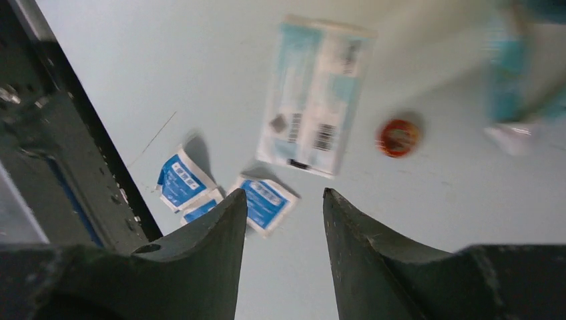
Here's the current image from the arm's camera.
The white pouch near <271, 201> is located 8.5 cm from the end effector's fingertips.
